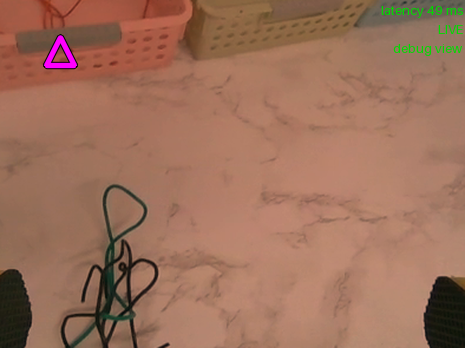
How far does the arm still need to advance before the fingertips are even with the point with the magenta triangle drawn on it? 30.7 centimeters
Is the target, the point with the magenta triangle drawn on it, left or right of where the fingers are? left
